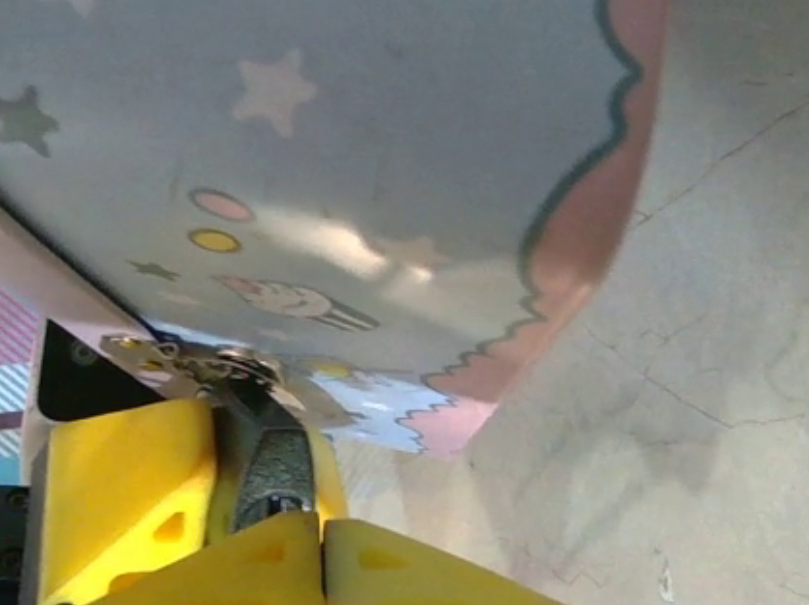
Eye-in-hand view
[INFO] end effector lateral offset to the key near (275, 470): left: 0.7 cm
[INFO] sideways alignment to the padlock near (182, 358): left: 2.1 cm
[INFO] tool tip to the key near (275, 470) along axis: 2.0 cm
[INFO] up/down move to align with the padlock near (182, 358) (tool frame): up: 0.9 cm
